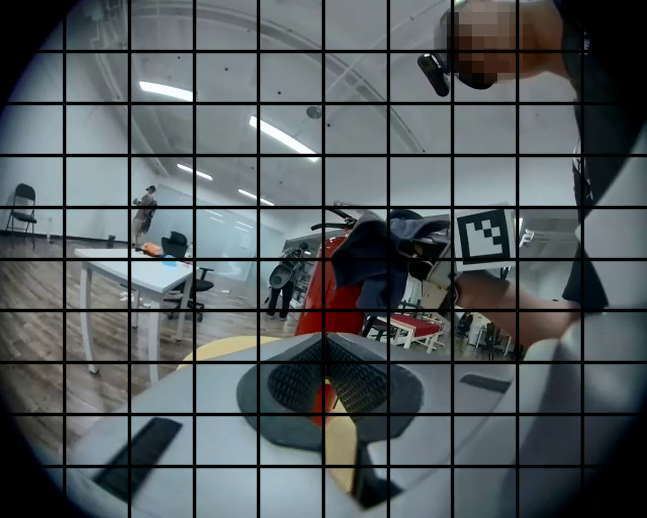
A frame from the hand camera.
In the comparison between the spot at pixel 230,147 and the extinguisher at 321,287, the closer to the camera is the extinguisher at 321,287.
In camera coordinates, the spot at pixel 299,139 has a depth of 2.85 m.
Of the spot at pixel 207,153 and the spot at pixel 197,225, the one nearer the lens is the spot at pixel 207,153.
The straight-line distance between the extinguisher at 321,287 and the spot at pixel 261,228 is 6.16 m.
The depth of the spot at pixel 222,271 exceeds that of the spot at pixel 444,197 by 3.23 m.
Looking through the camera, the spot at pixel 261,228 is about 5.74 m away.
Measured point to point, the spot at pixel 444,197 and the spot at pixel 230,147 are 5.27 m apart.
